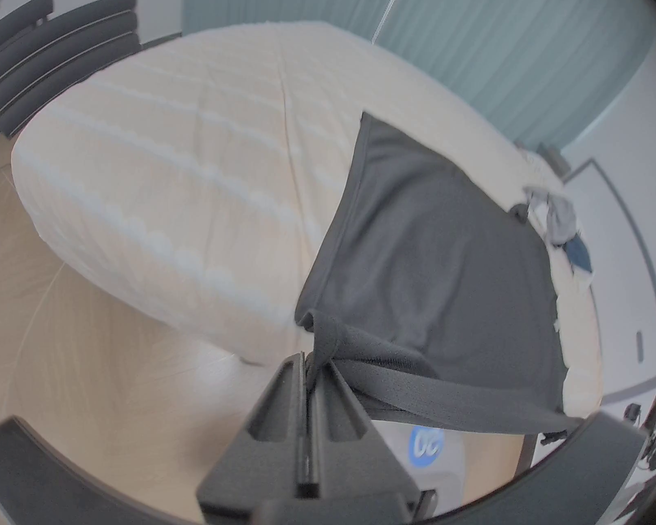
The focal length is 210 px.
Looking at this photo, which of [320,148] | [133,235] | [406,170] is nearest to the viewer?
[133,235]

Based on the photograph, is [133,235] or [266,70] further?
[266,70]

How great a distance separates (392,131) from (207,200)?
0.296 metres

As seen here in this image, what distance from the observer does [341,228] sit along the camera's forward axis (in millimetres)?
192

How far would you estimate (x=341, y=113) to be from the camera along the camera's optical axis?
28.5 cm

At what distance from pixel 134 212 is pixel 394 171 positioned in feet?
0.937

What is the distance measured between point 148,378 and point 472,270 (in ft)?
2.274

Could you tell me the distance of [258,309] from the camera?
0.491ft

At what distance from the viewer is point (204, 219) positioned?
0.147m

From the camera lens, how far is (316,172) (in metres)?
0.211

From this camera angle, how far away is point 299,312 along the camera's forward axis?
157mm

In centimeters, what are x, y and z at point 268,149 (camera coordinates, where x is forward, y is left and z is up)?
(19.9, 6.1, 11.9)

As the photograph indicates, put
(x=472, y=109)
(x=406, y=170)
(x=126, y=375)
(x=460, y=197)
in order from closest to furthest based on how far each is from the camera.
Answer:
1. (x=406, y=170)
2. (x=460, y=197)
3. (x=126, y=375)
4. (x=472, y=109)

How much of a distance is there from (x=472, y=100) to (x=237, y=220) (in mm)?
1835

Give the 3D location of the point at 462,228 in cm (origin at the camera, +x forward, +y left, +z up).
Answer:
(27.6, -19.4, 4.6)

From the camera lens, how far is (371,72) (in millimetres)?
455

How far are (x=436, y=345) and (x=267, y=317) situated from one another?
0.153 meters

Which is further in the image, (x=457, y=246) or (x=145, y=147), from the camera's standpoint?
(x=457, y=246)

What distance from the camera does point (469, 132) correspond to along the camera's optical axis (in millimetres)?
569

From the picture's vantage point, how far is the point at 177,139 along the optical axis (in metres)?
0.160

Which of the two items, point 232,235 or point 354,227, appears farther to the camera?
point 354,227

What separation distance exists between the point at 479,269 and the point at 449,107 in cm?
74.4

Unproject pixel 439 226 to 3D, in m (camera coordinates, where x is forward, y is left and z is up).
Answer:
(0.252, -0.141, 0.044)
